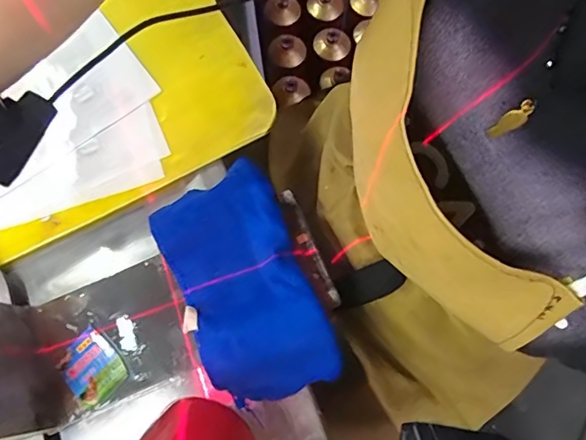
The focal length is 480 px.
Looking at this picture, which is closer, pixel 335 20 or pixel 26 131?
pixel 26 131

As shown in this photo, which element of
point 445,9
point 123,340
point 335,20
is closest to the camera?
point 445,9

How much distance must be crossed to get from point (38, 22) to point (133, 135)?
0.486 feet

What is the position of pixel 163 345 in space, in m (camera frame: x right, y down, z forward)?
(-0.105, 0.101, 0.390)

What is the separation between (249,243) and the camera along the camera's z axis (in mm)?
376

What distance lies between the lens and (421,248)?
0.809ft

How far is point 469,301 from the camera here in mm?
252

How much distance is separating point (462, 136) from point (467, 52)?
42mm

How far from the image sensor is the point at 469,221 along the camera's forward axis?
24.6 cm

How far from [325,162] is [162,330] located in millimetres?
213

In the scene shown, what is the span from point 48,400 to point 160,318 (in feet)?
0.328

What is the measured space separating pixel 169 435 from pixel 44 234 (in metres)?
0.229

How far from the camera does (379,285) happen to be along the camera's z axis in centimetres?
42.3

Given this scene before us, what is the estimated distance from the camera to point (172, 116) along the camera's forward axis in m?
0.462

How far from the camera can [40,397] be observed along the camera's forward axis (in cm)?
36.1

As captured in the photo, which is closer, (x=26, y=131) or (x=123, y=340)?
(x=26, y=131)

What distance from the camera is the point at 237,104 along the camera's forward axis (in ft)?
1.539

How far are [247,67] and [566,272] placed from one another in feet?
1.193

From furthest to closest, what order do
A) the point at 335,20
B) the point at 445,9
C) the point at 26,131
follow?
1. the point at 335,20
2. the point at 26,131
3. the point at 445,9

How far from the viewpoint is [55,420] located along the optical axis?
365 mm

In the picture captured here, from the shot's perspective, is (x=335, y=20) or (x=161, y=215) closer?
(x=161, y=215)

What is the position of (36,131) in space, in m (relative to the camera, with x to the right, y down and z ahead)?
(-0.190, -0.065, 0.356)

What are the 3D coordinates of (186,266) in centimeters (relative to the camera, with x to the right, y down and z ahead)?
(-8.3, 3.6, 37.4)
